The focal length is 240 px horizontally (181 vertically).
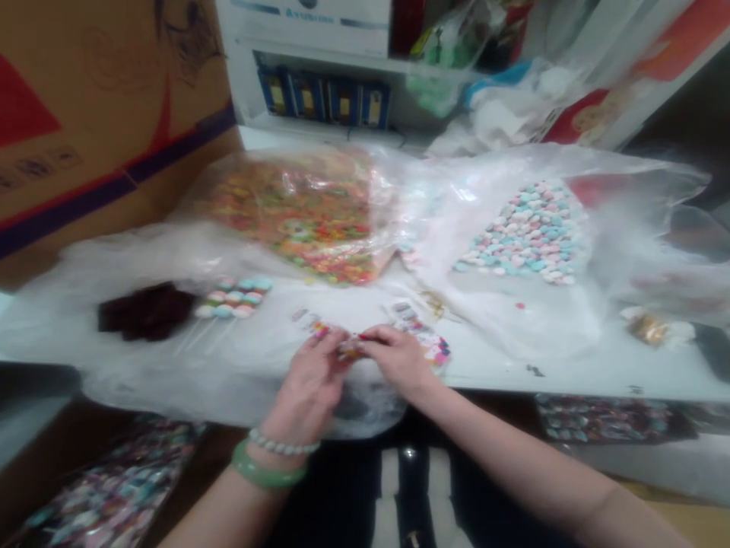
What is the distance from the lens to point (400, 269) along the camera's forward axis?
541 mm

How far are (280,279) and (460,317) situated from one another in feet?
1.251

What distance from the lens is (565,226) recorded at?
58.2 cm

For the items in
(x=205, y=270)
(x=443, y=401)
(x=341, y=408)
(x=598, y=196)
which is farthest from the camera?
(x=598, y=196)

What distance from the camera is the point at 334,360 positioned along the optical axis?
0.340m

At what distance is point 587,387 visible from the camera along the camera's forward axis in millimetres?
396

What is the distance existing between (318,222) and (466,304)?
44.4 cm

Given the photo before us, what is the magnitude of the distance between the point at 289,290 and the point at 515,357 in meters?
0.463

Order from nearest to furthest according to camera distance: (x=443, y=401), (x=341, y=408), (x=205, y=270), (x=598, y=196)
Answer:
(x=443, y=401) → (x=341, y=408) → (x=205, y=270) → (x=598, y=196)

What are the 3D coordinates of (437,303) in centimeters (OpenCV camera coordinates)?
(15.2, 8.2, 48.7)

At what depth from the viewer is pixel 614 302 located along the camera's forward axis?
0.498m

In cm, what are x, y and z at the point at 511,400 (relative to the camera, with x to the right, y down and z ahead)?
(51.6, 58.8, 79.4)

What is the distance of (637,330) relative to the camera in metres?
0.470

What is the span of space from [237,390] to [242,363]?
0.046m

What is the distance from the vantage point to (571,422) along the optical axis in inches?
21.12

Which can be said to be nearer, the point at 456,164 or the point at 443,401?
the point at 443,401

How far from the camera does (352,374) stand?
370mm

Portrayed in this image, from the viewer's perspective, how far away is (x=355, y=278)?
1.673 ft

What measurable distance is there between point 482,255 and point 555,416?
559 millimetres

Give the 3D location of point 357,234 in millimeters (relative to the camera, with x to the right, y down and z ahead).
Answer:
(-15, -129, 608)

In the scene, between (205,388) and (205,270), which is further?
(205,270)

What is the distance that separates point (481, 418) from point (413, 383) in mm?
88
